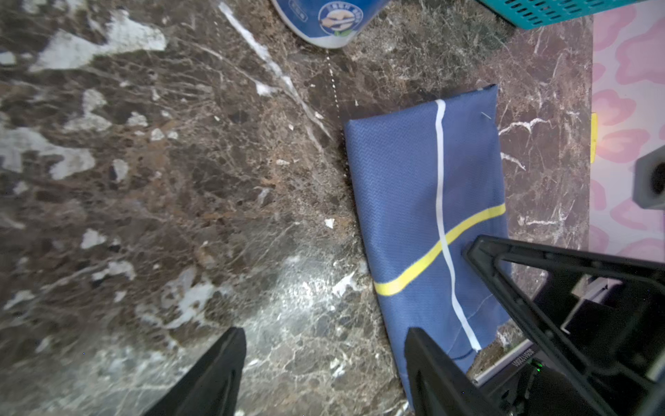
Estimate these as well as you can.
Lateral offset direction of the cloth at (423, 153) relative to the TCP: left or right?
right
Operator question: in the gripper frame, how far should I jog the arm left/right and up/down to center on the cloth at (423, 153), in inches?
2.8 inches right and 1.7 inches up
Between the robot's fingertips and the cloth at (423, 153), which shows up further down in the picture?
the robot's fingertips
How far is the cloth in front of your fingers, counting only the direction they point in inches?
~4.1 inches
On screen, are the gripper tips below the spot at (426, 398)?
no
